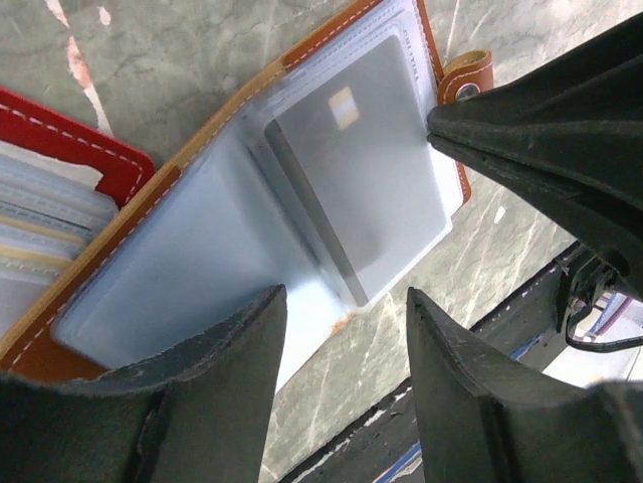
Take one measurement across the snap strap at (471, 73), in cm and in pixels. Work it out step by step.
Physical span ≈ 2.1 cm
Edges: (440, 83), (493, 66)
Span in pixels = √((493 − 440)² + (83 − 66)²) = 56 px
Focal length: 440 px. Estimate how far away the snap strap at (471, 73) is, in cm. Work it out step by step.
Distance = focal length × physical span / span in pixels = 440 × 2.1 / 56 = 16.5 cm
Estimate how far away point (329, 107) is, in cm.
12.7
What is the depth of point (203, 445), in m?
0.073
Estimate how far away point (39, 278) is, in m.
0.088
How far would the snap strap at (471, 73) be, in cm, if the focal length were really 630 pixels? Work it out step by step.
Distance = focal length × physical span / span in pixels = 630 × 2.1 / 56 = 23.6 cm
